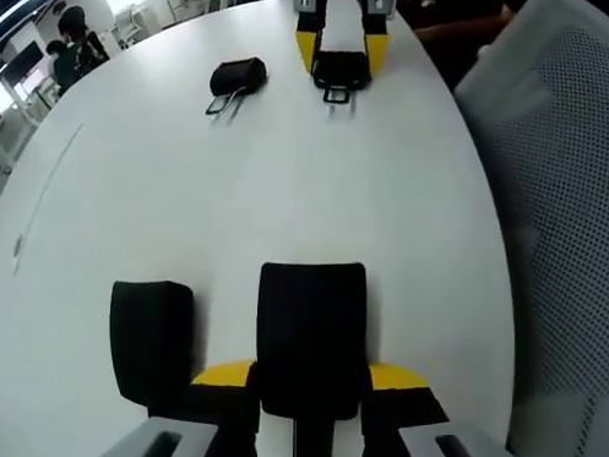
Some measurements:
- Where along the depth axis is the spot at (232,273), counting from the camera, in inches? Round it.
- 6 inches
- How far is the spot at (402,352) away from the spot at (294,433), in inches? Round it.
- 3 inches
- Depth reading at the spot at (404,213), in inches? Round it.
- 6 inches
